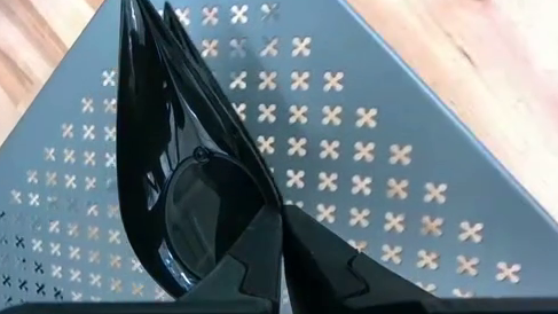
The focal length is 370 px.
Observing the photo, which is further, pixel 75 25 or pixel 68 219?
pixel 75 25

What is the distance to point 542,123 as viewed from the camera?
24.3 centimetres

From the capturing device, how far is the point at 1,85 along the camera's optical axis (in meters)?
0.358

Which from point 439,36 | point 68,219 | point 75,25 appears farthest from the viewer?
point 75,25

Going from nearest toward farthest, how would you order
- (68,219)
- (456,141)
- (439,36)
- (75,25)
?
(456,141), (68,219), (439,36), (75,25)

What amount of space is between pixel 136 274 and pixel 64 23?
0.924 feet

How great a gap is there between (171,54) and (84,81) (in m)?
0.049

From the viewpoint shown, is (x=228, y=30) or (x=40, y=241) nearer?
(x=228, y=30)

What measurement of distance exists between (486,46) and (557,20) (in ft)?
0.128

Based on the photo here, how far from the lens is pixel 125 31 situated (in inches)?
5.20

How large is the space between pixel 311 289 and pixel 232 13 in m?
0.096

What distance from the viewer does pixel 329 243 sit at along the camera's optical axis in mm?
80

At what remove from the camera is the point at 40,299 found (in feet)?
0.560

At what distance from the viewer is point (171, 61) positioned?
12.7cm

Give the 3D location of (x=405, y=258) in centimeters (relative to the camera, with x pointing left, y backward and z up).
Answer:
(-4.1, -12.5, -3.4)

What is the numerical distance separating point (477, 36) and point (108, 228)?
0.246m

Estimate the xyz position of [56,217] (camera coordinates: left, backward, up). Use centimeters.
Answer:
(10.1, -16.2, -2.7)

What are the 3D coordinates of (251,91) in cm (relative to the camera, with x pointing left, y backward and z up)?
(1.0, -13.1, 2.3)

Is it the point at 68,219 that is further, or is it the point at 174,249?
the point at 68,219

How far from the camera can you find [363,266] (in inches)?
2.77

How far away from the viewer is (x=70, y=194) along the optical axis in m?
0.158

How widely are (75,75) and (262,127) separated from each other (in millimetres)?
85

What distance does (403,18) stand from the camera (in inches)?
10.11
